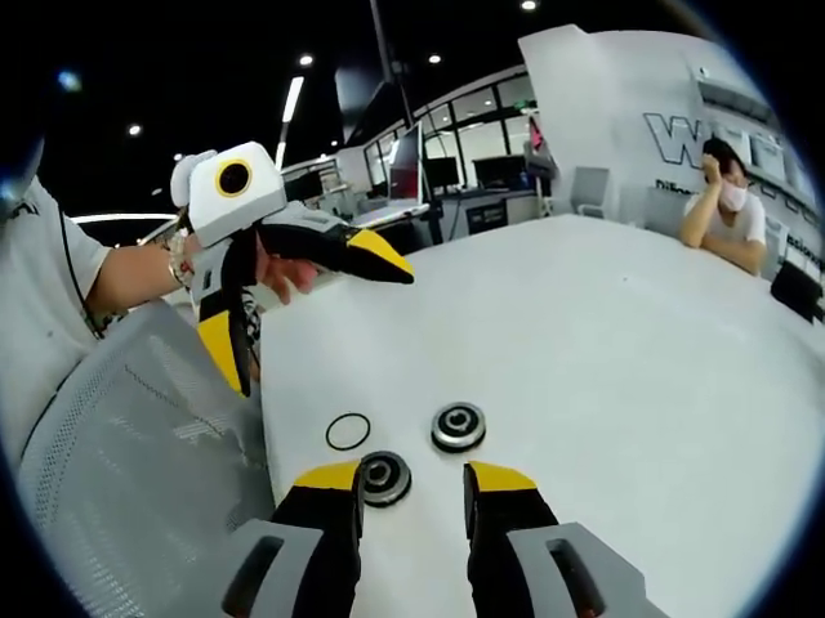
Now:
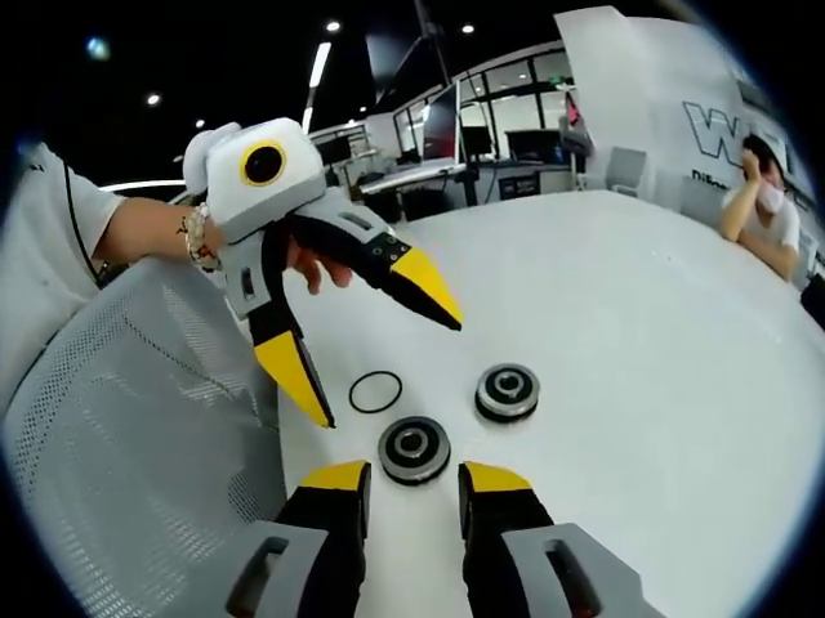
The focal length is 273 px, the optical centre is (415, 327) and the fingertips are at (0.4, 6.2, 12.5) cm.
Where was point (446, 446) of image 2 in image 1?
[407, 474]
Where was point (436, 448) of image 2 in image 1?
[397, 477]
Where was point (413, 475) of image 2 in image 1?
[381, 498]
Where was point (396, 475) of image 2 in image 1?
[367, 499]
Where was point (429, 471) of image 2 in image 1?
[394, 494]
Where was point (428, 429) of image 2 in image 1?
[391, 461]
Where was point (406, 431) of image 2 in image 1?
[373, 464]
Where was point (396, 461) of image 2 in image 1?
[366, 488]
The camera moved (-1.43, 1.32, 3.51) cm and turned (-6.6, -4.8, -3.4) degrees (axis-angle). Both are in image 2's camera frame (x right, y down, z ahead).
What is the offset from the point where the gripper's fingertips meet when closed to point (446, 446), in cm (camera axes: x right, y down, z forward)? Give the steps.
Match in image 1: (407, 474)
Lens distortion: too large to triangulate
Estimated depth ~ 14.2 cm
Right of the camera ~ 1.7 cm
Down from the camera ~ 6.7 cm
Offset = (right, down, depth) - fingertips = (1.7, 6.7, 14.2) - (0.4, 6.2, 12.5) = (1.3, 0.5, 1.7) cm
If I closed now, would that point be between the fingertips? no
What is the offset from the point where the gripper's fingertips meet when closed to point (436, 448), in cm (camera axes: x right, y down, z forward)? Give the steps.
Match in image 1: (397, 477)
Lens distortion: too large to triangulate
Estimated depth ~ 14.1 cm
Right of the camera ~ 1.1 cm
Down from the camera ~ 6.8 cm
Offset = (right, down, depth) - fingertips = (1.1, 6.8, 14.1) - (0.4, 6.2, 12.5) = (0.7, 0.6, 1.6) cm
If I closed now, would that point be between the fingertips? no
